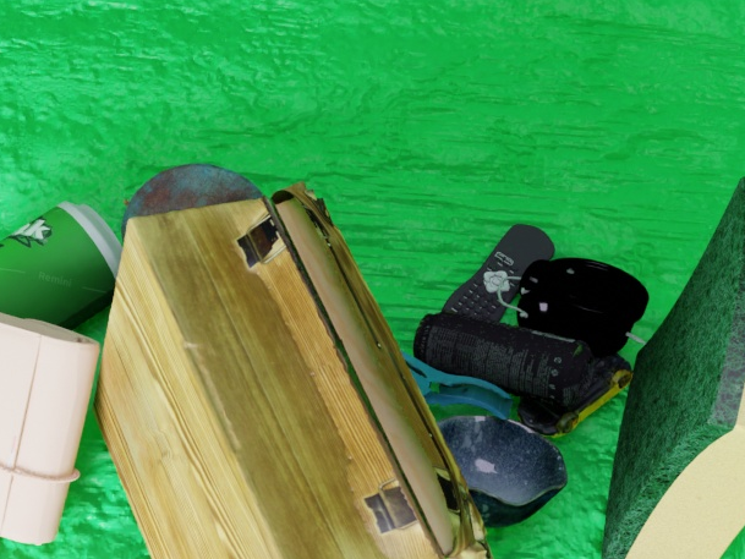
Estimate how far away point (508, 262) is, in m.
0.954
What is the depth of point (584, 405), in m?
0.885
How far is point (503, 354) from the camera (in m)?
0.854
